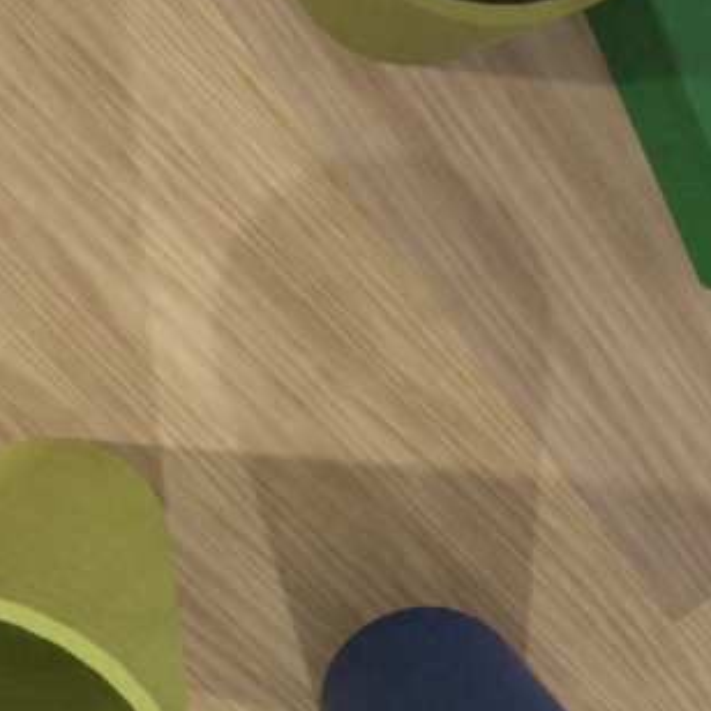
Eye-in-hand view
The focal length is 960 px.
1. What distance separates the spot at pixel (109,10) from the spot at pixel (631,162) (cm)?
12.8
2. Distance from camera to the spot at pixel (631,162): does it exceed 40 centimetres?
No
3. How far does the spot at pixel (250,372) lie from the point of view of this shot (cm)?
23.8
4. Using depth, how far is the spot at pixel (518,105) from the spot at pixel (250,372) (cm)?
9.1
5. Is the spot at pixel (518,105) less than 33 centimetres from the camera?
Yes
6. Tell me which of the spot at pixel (109,10) and the spot at pixel (317,585) sits nearer to the lens.
spot at pixel (109,10)
7. what depth is the spot at pixel (635,171) at
Use cm.
23.9
8. Need depth of the spot at pixel (72,412) from the camera. Use cm.
23.4
